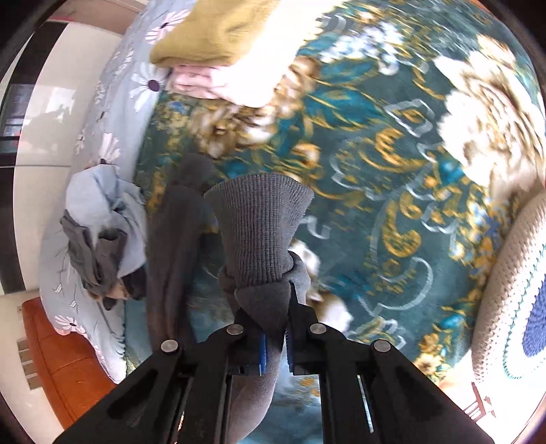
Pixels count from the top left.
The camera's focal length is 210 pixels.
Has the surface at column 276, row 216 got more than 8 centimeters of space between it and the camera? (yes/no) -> yes
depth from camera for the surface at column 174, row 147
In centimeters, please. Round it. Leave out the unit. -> 37
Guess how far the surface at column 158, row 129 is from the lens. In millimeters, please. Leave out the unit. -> 388
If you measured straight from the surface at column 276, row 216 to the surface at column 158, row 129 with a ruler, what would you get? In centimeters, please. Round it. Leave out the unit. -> 45
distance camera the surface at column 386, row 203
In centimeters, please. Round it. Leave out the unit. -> 21
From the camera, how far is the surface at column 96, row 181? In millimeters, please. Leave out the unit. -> 366
